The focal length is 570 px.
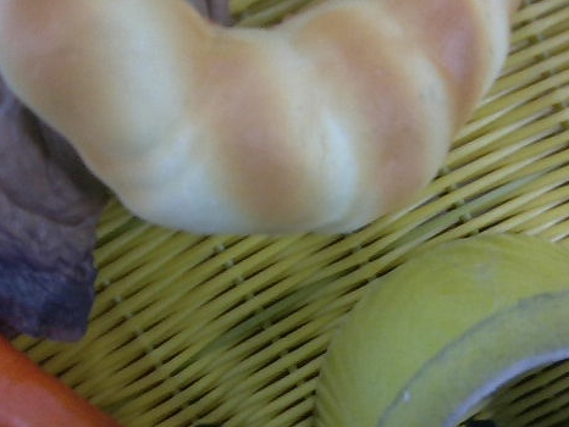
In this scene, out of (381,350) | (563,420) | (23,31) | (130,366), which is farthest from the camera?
(563,420)

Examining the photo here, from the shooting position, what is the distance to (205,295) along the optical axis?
16.8cm

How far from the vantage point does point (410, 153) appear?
0.118 m

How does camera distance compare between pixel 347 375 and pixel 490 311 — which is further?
pixel 347 375

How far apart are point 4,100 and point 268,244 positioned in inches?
3.07

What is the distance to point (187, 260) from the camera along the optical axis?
0.165 meters

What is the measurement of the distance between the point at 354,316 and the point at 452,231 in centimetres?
4.0

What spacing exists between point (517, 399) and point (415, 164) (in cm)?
11.4

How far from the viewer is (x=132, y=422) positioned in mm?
172

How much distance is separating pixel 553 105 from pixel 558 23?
2.3cm

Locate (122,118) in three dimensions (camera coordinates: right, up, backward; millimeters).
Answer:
(-28, 16, -100)

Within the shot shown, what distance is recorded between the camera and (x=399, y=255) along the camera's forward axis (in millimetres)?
172

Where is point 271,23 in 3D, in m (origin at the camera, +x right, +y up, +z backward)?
(-0.003, 0.050, -0.154)

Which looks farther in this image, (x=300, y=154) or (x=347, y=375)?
(x=347, y=375)

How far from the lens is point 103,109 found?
0.099m

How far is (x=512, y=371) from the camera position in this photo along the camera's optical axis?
127 mm

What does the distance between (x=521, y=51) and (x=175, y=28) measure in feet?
0.352

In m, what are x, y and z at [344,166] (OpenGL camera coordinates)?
(0.012, 0.009, -0.113)

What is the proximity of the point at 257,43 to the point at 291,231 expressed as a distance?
0.039 metres

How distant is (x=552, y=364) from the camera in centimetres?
19.1

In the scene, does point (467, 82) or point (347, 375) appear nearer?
point (467, 82)

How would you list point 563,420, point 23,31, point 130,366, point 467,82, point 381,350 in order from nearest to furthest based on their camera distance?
point 23,31 → point 467,82 → point 381,350 → point 130,366 → point 563,420

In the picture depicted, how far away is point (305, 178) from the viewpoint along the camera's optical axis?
0.111m
